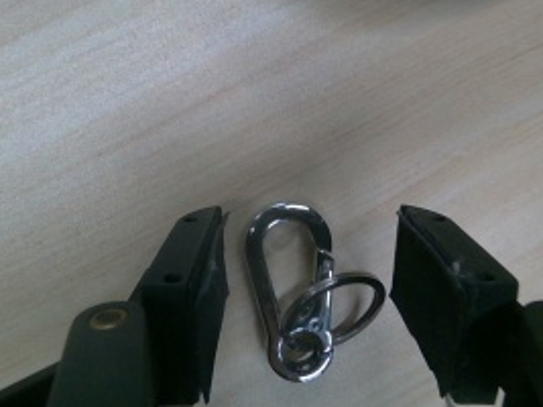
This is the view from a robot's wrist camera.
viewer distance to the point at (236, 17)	4.4 inches
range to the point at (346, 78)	4.7 inches
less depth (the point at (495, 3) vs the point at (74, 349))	the point at (74, 349)
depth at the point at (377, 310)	5.0 inches
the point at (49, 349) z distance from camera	4.4 inches
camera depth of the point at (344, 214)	4.9 inches
